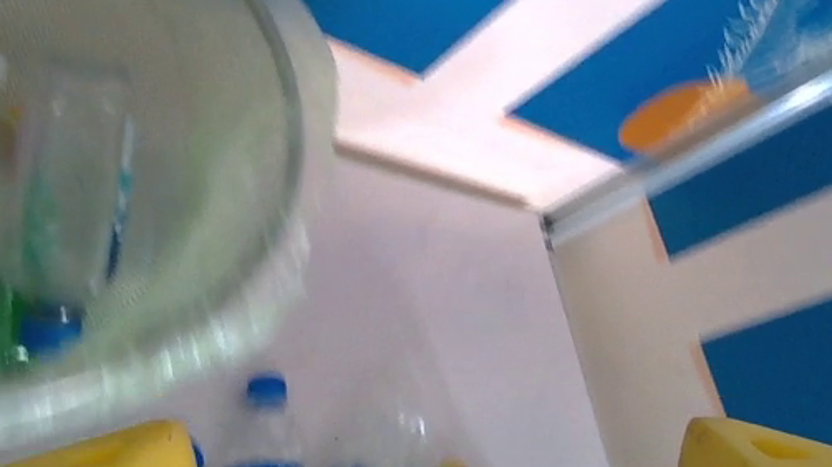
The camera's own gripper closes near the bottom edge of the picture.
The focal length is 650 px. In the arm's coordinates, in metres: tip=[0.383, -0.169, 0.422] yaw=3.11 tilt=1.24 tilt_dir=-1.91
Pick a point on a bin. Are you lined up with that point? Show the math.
Bin: at (143, 146)
Where the gripper would land if it went straight down: below the image
Offset right in the image ~ -0.014 m
Offset up in the image ~ 0.204 m
Image right, in the arm's axes = (cos(yaw), sin(yaw)) = (cos(3.11), sin(3.11)) = (-1.000, 0.032)
Image up, in the arm's axes = (-sin(yaw), cos(yaw)) = (-0.032, -1.000)
Move = offset right * image right + offset up * image up = -0.014 * (-1.000, 0.032) + 0.204 * (-0.032, -1.000) = (0.007, -0.204) m
Goal = tip + move = (0.383, -0.169) + (0.007, -0.204) = (0.390, -0.373) m
Distance to move = sqrt(0.007**2 + (-0.204)**2) = 0.204 m
Lined up (within 0.02 m)? 0.204 >= 0.02, so no
